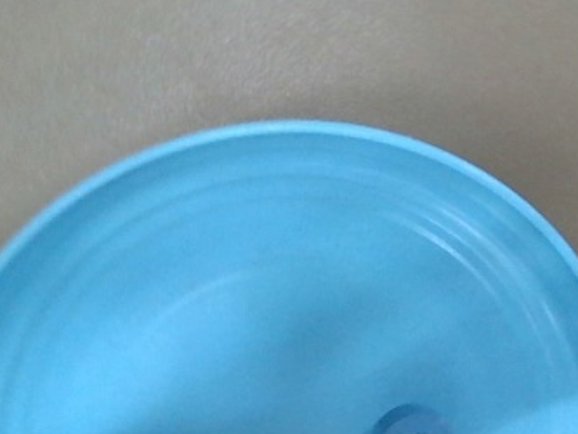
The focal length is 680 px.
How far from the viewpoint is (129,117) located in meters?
0.192

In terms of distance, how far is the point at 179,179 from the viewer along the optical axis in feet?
0.584

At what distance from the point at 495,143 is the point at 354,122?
43 millimetres

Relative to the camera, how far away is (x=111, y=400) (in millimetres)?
191

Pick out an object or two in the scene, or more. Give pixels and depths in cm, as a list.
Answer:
- blue plate [28, 323]: 18.1 cm

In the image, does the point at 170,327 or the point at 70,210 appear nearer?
the point at 70,210

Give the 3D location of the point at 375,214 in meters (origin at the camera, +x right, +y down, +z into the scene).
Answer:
(0.024, 0.000, 0.189)

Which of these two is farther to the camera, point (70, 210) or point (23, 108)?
point (23, 108)

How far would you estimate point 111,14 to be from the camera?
0.189 m

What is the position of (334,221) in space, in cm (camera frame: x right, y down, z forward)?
(1.3, 0.2, 19.0)

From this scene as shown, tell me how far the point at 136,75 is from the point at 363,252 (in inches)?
3.11

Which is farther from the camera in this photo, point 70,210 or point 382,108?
point 382,108

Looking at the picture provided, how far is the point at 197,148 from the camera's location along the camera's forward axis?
17.2cm

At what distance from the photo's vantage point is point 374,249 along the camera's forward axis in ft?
0.630

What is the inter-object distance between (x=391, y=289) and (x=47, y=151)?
0.338ft

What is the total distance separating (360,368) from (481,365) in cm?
3.7

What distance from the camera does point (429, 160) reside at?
0.176m

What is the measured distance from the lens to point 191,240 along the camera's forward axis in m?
0.187
